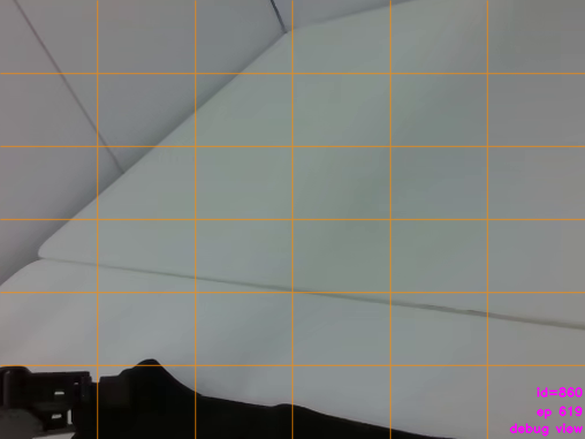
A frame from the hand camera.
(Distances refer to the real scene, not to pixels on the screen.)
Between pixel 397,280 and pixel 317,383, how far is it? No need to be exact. 0.10 m
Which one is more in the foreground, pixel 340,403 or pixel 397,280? pixel 340,403
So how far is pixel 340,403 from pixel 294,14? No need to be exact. 0.83 m
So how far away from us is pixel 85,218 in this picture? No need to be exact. 0.88 m
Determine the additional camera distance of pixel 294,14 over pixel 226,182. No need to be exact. 0.36 m
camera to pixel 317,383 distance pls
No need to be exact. 0.45 m
